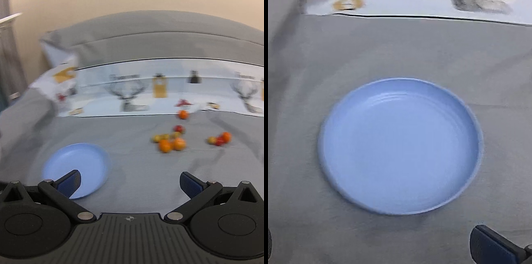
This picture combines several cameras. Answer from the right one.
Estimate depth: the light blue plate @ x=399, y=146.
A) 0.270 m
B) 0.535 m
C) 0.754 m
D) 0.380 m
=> D
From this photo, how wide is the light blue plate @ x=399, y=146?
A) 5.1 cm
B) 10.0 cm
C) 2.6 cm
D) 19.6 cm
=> D
